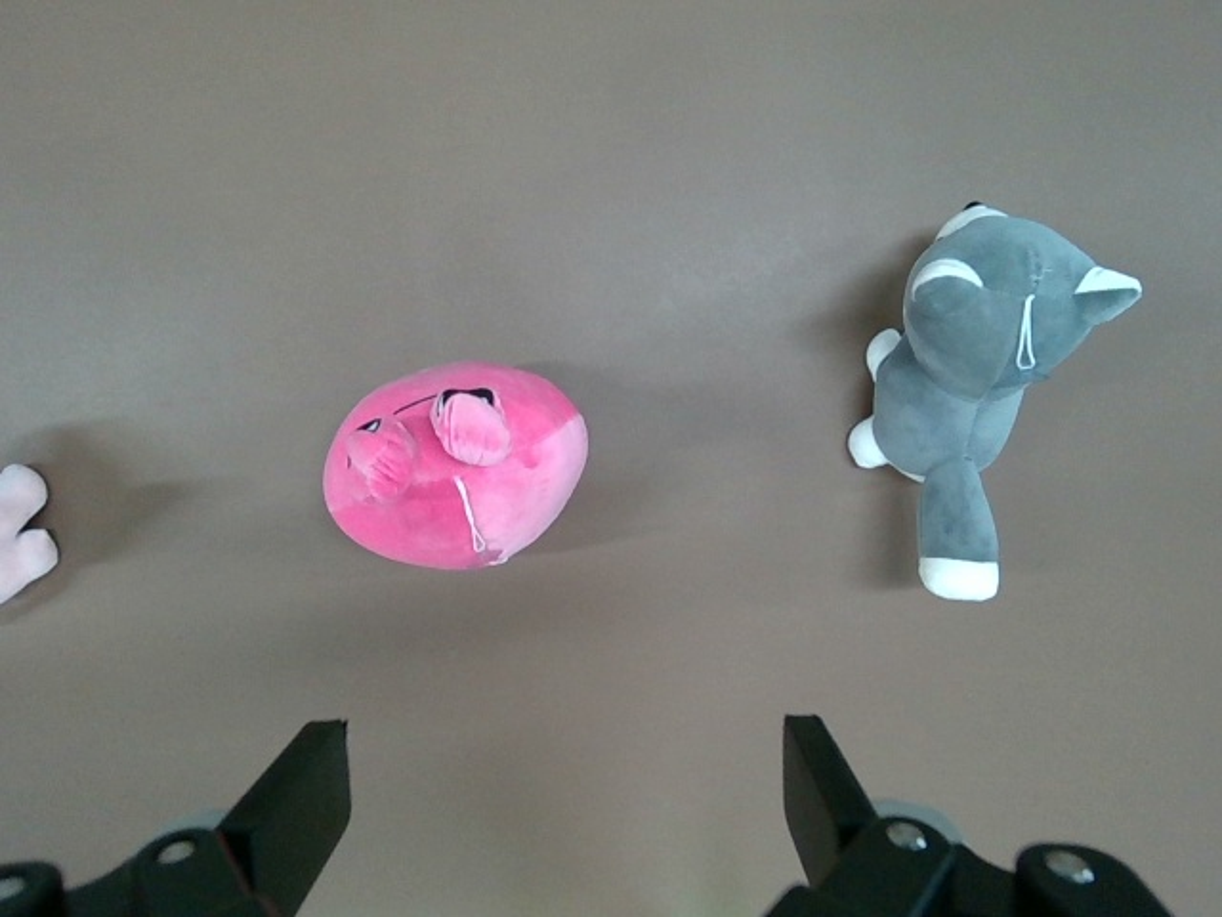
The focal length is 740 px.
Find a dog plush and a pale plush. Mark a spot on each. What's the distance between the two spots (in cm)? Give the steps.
Dog plush: pixel (974, 394), depth: about 49.7 cm
Pale plush: pixel (21, 533), depth: about 60.0 cm
Offset across the image: about 73.7 cm
Depth offset = 60.0 - 49.7 = 10.3 cm
Distance = sqrt(offset across the image^2 + depth offset^2) = sqrt(73.7^2 + 10.3^2) = 74.4 cm
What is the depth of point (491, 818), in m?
0.656
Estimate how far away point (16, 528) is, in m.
0.588
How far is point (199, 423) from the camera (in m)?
0.610
